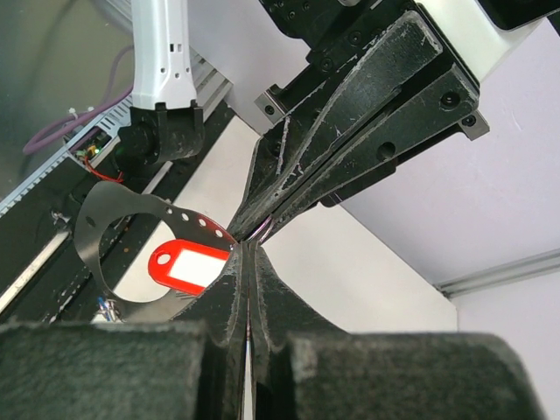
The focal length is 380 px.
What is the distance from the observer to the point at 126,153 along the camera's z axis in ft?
1.564

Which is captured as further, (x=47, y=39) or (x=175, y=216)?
(x=47, y=39)

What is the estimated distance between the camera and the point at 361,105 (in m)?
0.168

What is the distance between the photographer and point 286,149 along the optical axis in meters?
0.196

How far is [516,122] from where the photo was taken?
66.4 centimetres

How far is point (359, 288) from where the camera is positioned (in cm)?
75.0

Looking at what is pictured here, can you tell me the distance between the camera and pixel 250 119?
80.6 cm

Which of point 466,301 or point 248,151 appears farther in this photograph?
point 466,301

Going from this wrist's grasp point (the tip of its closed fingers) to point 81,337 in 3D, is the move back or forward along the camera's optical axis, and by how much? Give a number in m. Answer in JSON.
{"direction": "back", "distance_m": 0.117}

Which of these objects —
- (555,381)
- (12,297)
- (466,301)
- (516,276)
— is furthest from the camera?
(466,301)

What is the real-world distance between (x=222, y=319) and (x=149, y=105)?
39.2 centimetres

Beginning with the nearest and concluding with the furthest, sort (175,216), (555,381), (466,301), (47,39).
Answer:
(175,216) → (47,39) → (555,381) → (466,301)

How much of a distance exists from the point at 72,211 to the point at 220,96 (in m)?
0.379

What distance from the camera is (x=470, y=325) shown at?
89.9cm

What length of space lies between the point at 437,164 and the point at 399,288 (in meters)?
0.272

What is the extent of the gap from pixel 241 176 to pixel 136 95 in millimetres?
278

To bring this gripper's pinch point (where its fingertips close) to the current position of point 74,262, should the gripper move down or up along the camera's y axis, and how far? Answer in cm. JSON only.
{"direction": "down", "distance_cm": 4.7}

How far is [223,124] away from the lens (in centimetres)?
70.6

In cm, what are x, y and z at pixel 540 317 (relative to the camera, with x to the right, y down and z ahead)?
(52.0, 21.5, 79.1)

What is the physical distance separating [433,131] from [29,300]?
16.90 inches

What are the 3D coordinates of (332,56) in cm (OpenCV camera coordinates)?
(2.5, -7.5, 18.6)

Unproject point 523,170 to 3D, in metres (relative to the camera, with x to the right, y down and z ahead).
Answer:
(0.445, -0.073, 0.721)

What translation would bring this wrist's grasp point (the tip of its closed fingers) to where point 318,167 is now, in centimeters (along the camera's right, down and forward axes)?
(3.0, -3.6, 2.3)

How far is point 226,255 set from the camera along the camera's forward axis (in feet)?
0.521

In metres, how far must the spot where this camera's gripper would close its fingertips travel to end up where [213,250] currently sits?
0.020

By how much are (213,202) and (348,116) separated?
46.7 centimetres

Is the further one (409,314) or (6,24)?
(409,314)
